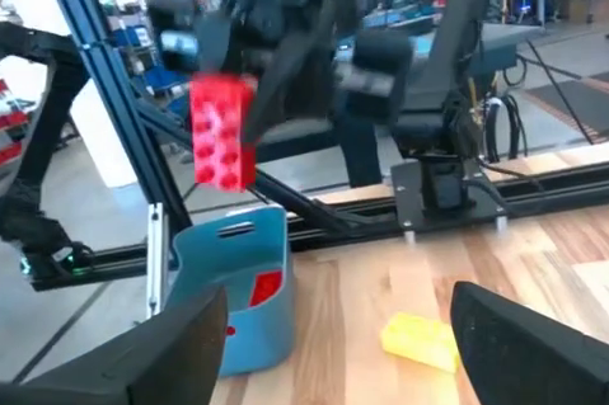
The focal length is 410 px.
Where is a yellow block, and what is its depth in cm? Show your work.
Location: (416, 337)
Endpoints: (415, 360), (428, 319)
Span in the image = √((428 - 415)² + (360 - 319)²) = 43 px
Physical span ≈ 3.6 cm
Depth = focal length × physical span / span in the image = 410 × 3.6 / 43 = 34.3 cm
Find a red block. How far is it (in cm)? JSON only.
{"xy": [221, 94], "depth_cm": 23.4}
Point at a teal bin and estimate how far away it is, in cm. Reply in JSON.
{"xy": [233, 249], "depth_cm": 52.9}
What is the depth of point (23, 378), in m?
1.933
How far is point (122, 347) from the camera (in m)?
0.069
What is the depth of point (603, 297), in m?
0.352
